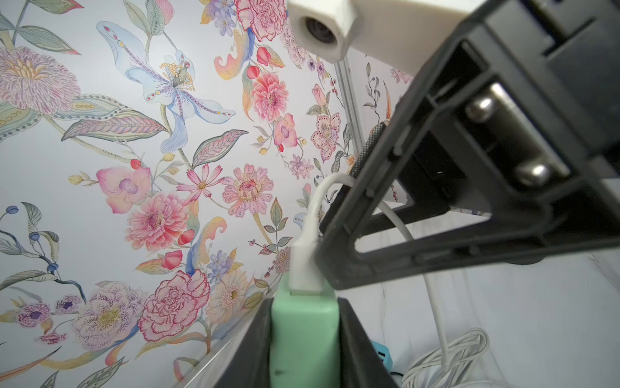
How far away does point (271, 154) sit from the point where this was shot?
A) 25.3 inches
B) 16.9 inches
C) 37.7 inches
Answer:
A
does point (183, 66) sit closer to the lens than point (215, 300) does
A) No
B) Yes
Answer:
B
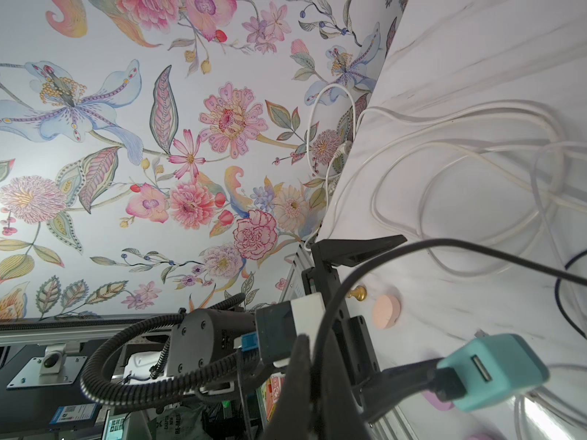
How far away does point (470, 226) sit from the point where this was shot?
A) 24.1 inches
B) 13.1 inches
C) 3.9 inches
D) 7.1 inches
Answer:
B
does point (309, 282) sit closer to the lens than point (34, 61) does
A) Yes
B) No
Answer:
A
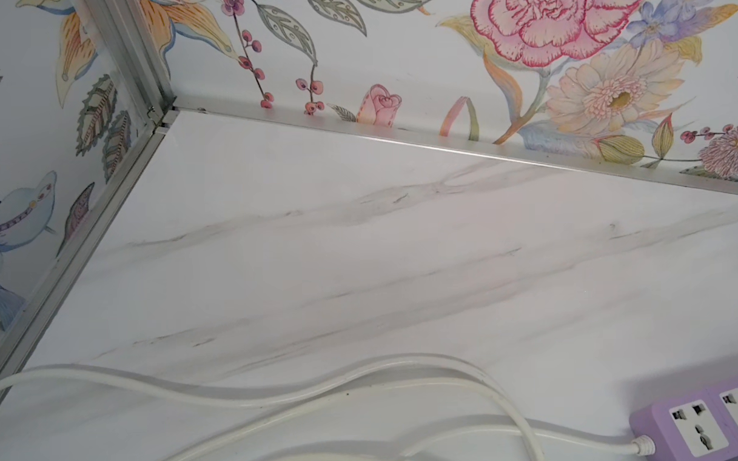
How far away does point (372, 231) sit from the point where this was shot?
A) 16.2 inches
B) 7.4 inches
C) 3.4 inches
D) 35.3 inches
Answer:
A
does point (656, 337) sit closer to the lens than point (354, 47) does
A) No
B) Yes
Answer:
B
